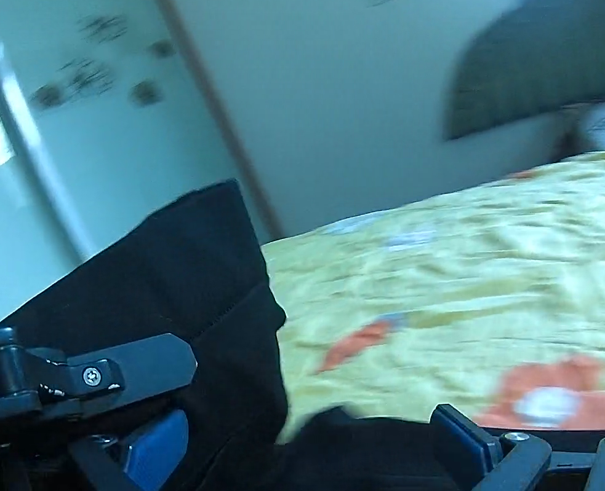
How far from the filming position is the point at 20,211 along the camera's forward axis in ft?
3.064

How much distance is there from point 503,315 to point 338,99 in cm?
124.0

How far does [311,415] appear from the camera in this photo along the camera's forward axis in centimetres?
30.9

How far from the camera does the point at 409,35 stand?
1.288 m

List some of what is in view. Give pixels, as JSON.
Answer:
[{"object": "pants", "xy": [202, 274]}]

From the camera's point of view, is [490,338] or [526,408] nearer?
[526,408]

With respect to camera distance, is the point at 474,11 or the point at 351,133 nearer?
the point at 474,11

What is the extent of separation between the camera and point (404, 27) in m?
1.281

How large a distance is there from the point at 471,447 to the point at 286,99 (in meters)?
1.534

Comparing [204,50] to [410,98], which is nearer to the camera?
[410,98]

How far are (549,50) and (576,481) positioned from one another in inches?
54.02

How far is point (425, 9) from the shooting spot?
1.234 m

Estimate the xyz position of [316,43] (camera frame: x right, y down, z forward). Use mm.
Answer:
(41, -665, 1409)

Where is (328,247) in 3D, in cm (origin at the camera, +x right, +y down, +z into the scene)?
(4.1, 0.3, 71.2)

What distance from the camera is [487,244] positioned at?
0.475 m

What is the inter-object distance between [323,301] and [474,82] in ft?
3.377

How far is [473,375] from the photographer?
0.295 m

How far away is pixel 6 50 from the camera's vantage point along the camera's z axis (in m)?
0.936
